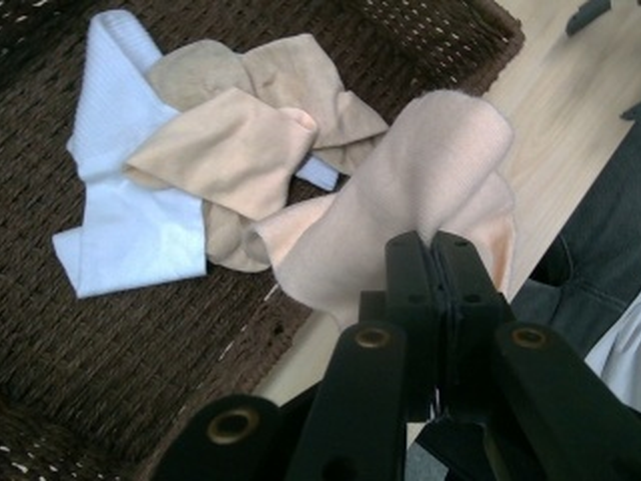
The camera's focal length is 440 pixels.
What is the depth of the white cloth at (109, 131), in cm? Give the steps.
True size: about 17.1 cm
Opposite edges: (90, 27), (138, 285)
Size in pixels = sqrt((138 - 90)^2 + (285 - 27)^2) = 262 px
Depth = focal length * true size / size in pixels = 440 * 17.1 / 262 = 28.7 cm
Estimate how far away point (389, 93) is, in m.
0.36
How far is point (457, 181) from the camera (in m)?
0.13
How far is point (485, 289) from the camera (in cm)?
8.6
